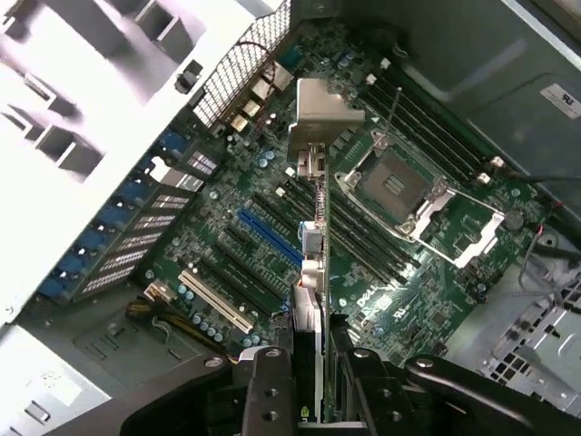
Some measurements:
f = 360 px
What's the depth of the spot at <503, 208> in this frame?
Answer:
The camera is 355 mm from the spot at <503, 208>.
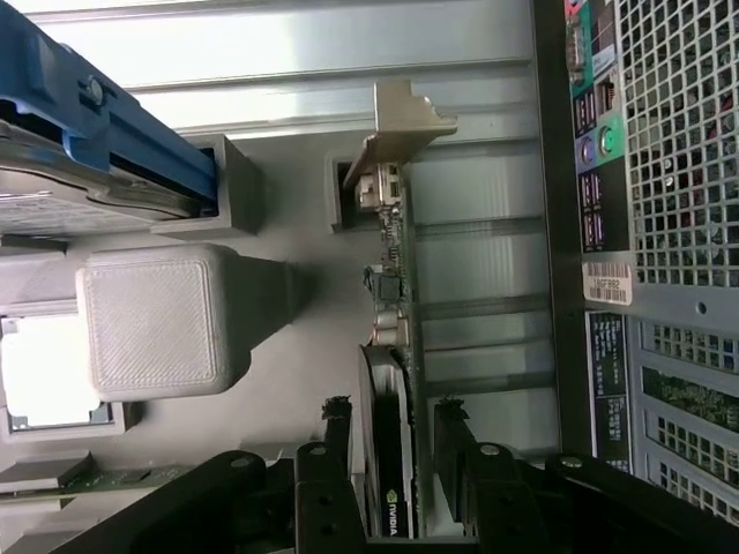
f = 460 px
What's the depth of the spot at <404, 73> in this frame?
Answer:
The camera is 226 mm from the spot at <404, 73>.
